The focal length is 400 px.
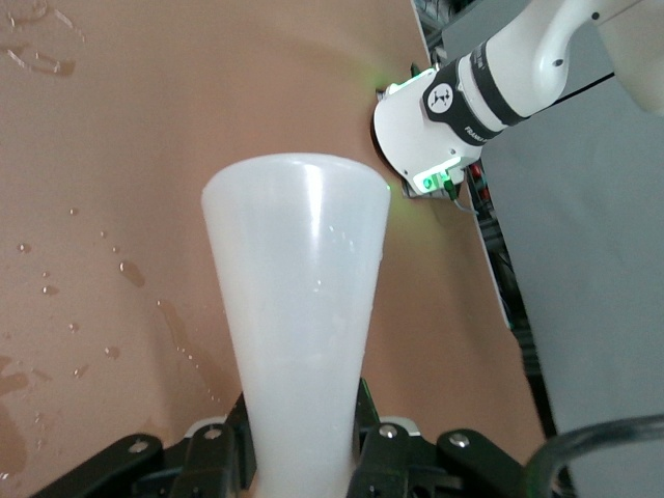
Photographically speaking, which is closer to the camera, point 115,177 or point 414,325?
point 115,177

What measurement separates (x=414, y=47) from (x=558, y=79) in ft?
1.22

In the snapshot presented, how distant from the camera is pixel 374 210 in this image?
13.8 centimetres

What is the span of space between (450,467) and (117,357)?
29.5 centimetres

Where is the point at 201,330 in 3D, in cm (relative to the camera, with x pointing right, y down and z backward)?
(-12.1, 7.3, -36.5)

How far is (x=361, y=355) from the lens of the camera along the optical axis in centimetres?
14.3

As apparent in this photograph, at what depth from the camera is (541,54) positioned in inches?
17.53

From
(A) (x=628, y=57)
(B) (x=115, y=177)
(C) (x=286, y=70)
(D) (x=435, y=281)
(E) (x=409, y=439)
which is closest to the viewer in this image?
(E) (x=409, y=439)

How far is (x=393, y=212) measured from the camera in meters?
0.60

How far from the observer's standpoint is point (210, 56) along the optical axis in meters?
0.45

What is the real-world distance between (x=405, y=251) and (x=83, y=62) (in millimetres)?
439

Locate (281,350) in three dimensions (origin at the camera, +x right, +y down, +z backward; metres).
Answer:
(-0.016, 0.031, -0.126)

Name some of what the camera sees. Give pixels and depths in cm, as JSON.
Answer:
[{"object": "sauce", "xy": [302, 301], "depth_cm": 12.5}]

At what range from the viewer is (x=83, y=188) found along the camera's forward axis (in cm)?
33.2

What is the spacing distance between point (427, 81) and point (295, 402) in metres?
0.55

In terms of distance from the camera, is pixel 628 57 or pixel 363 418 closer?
pixel 363 418

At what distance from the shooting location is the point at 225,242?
0.13 metres

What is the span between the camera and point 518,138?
1.27 metres
